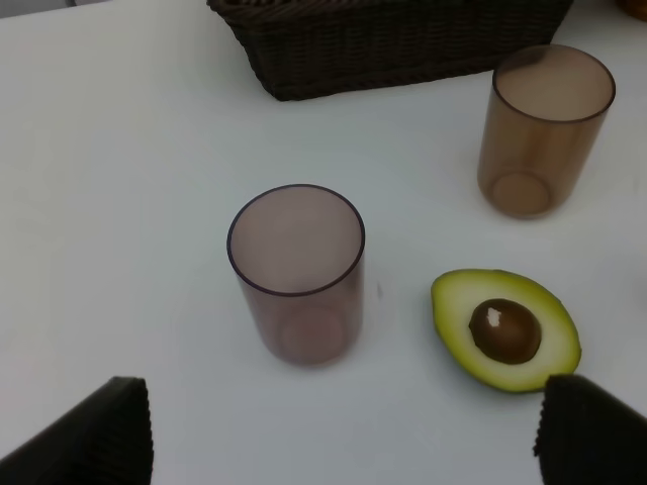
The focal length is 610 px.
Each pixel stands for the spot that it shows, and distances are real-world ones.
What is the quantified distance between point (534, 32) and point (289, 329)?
1.060 feet

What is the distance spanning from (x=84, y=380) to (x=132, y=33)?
347 mm

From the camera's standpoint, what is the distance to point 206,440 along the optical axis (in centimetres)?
36.1

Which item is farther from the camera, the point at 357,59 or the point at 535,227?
the point at 357,59

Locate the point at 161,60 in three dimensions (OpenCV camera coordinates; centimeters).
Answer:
(-14.7, -16.3, 56.2)

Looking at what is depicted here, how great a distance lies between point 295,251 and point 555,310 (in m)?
0.155

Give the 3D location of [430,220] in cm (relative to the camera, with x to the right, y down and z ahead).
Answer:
(7.7, -1.3, 44.3)

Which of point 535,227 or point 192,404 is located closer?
point 192,404

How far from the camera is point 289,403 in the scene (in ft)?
1.215

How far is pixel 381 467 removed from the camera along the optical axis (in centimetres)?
34.6

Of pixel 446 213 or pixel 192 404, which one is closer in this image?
pixel 192 404

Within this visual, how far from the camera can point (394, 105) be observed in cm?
51.2

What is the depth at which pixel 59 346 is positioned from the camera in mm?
402

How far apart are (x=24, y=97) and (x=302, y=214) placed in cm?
32.9

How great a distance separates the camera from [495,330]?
341 mm

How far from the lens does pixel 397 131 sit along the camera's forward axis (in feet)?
1.623

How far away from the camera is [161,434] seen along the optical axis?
1.194 feet

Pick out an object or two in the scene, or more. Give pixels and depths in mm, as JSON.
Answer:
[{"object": "cup", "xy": [295, 273], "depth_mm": 395}]
